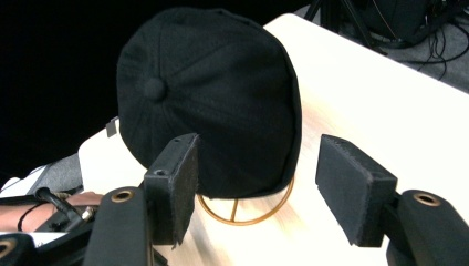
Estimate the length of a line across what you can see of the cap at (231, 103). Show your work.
True size: about 15.6 cm
Endpoints: (118, 103), (299, 103)
Apparent size = 299 - 118 = 181 px
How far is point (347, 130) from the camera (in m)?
0.38
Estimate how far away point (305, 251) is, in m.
0.30
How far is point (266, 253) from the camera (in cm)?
31.1
